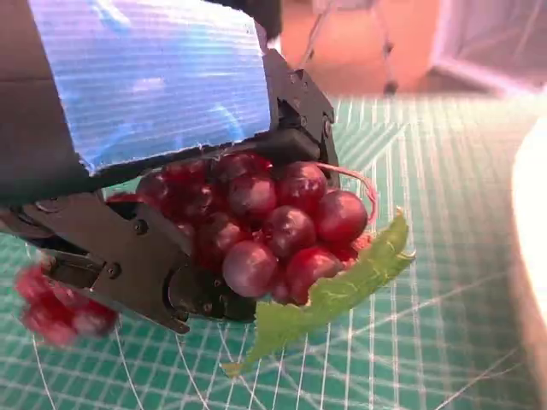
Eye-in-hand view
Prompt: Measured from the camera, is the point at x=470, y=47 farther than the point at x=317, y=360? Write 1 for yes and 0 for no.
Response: 1

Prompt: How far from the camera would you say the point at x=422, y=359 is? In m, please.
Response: 0.139 metres

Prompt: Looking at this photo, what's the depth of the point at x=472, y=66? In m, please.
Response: 1.311 metres

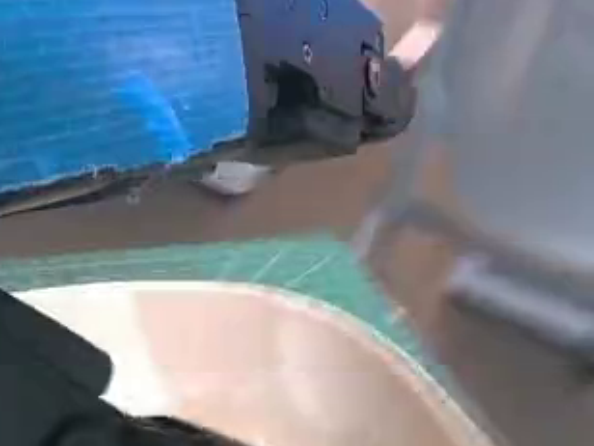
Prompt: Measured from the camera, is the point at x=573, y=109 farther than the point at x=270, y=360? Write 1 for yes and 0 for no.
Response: 1

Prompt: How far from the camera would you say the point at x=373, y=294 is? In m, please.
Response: 0.429 metres

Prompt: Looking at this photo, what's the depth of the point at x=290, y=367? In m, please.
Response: 0.298 metres

